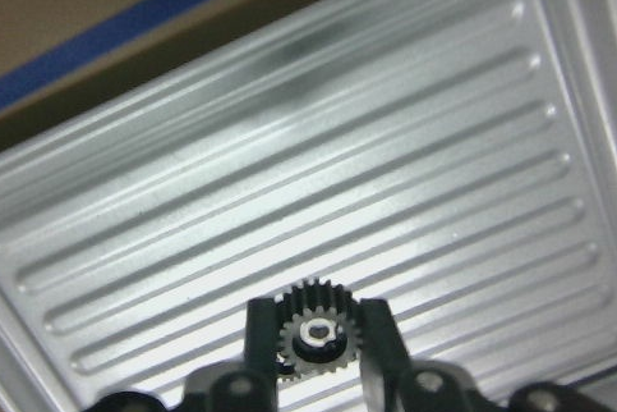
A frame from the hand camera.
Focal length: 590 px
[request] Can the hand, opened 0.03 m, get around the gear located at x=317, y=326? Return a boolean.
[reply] True
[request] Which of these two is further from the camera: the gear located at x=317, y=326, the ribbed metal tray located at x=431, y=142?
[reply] The ribbed metal tray.
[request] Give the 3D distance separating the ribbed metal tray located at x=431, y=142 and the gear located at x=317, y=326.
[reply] About 9.3 cm.
